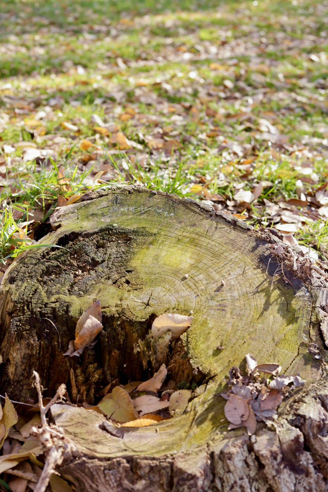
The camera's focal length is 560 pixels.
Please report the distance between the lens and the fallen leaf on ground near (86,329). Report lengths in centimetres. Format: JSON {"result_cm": 88}
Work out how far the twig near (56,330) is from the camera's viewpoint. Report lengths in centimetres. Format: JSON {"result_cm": 91}
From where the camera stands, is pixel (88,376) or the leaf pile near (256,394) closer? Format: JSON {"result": "leaf pile near (256,394)"}
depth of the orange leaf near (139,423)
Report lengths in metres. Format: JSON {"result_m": 0.79}
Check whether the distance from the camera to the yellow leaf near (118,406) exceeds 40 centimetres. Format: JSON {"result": true}
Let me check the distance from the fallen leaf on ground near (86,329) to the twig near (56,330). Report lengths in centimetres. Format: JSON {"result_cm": 6}
